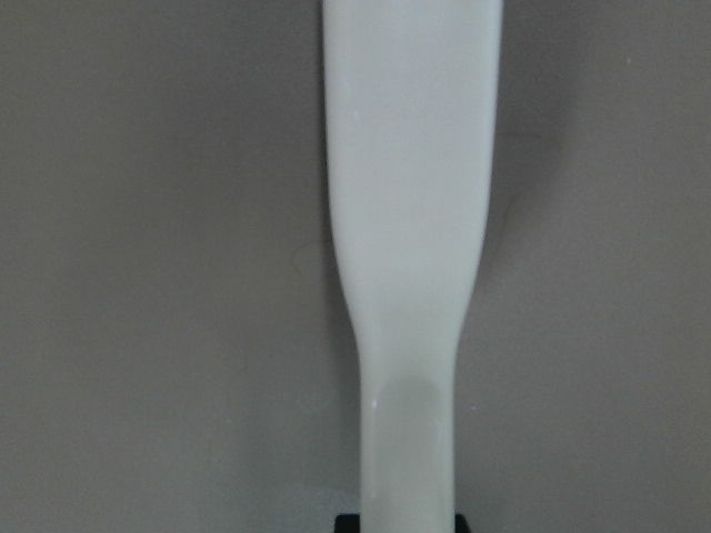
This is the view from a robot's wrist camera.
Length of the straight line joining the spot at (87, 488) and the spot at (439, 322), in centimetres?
~19.9 centimetres
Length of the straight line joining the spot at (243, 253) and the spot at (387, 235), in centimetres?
~7.2 centimetres
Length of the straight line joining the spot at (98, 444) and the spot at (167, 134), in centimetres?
~14.9 centimetres
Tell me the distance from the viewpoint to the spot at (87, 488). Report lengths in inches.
9.8 inches, roughly.
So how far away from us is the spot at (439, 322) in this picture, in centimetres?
Its depth is about 16.4 centimetres.
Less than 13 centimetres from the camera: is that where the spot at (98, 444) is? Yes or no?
No.
